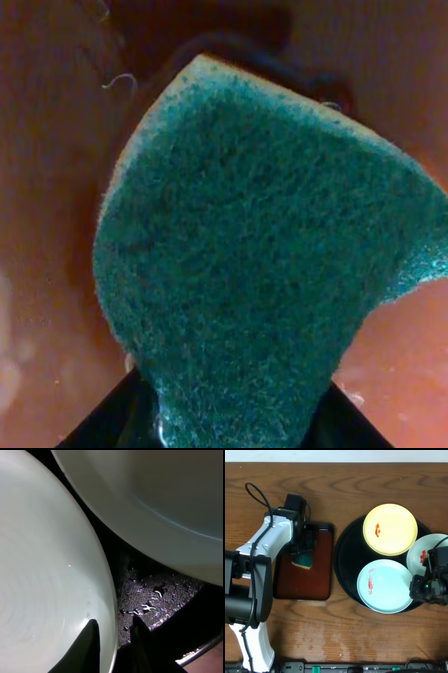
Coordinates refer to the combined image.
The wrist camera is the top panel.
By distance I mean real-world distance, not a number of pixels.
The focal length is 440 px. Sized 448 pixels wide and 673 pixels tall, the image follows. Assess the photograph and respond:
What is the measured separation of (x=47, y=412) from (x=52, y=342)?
0.020m

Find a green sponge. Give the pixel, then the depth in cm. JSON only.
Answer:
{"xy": [265, 254], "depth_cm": 6.6}

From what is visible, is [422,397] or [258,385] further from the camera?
[422,397]

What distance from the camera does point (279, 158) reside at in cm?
6.3

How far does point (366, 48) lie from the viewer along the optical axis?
0.077 metres

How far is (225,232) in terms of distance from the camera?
0.066 meters

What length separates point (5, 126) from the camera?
3.07 inches

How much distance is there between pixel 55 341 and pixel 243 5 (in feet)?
0.253

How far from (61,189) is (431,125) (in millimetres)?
72

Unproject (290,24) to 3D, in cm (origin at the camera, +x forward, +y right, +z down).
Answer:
(7.4, 1.1, -3.4)

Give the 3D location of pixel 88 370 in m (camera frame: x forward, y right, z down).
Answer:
(0.098, -0.031, 0.033)

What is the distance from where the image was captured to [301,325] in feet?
0.228

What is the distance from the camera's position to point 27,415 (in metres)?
0.102

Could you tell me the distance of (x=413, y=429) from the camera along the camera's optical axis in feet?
0.371

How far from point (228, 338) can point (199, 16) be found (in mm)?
53

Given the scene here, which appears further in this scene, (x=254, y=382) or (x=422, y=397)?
(x=422, y=397)

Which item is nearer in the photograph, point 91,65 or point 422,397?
point 91,65

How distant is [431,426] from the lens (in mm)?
113
